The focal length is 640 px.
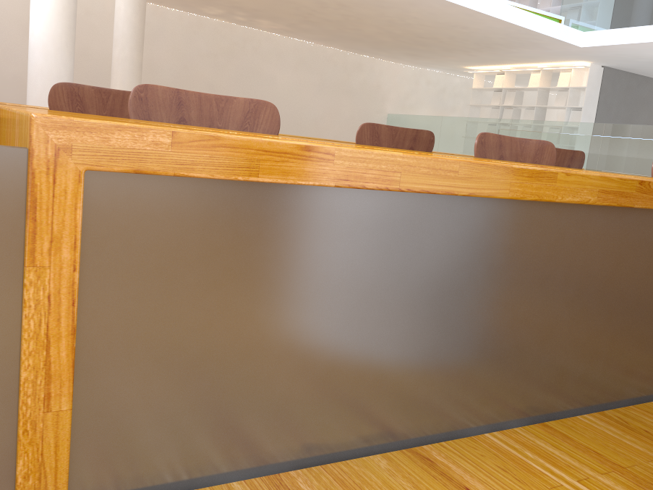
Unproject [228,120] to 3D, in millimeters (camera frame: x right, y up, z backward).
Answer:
(-250, 317, -1637)

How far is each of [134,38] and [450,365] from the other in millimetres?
9390

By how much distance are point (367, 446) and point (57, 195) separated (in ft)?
1.72

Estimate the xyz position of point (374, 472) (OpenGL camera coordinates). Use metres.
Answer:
(0.06, -0.29, -0.83)

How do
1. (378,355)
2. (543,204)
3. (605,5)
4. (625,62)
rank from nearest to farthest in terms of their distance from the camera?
(378,355), (543,204), (605,5), (625,62)

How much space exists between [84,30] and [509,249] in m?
11.0

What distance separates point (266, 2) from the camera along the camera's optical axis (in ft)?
32.5

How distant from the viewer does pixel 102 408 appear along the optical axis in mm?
692

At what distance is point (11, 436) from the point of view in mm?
652

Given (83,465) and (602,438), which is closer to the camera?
(83,465)

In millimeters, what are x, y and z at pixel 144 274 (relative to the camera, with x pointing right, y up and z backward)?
(-193, -31, -685)

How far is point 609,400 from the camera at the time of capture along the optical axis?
1.15m

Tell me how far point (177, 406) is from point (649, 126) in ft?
29.9

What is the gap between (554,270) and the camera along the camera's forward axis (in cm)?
100

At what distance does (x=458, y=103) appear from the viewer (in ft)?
47.9

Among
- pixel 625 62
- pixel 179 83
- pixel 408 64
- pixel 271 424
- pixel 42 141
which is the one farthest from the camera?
pixel 408 64

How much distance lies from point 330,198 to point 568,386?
0.58 m

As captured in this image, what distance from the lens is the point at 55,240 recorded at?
0.63m

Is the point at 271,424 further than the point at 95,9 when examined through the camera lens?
No

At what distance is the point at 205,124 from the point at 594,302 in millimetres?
1011

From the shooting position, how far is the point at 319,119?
510 inches

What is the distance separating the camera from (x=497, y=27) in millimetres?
9045

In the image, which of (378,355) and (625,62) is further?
(625,62)
